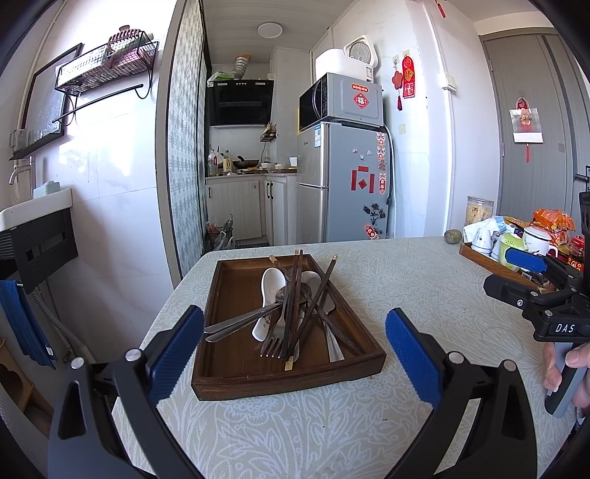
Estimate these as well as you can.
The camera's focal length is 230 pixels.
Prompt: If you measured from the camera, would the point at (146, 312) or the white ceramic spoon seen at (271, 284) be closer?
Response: white ceramic spoon seen at (271, 284)

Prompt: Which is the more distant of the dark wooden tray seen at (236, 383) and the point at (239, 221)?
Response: point at (239, 221)

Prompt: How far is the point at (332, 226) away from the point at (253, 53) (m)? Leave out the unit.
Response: 2.361

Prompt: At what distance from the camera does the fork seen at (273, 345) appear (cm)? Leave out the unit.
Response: 21.5

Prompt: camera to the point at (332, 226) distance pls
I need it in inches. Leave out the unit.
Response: 42.5

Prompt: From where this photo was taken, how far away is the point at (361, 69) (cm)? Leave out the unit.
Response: 91.1

